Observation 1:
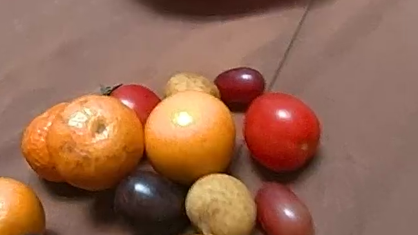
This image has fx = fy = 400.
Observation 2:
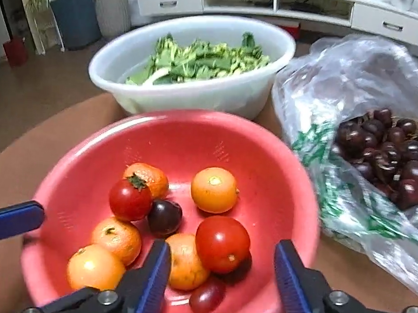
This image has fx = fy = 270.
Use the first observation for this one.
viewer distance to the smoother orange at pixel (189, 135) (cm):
15.0
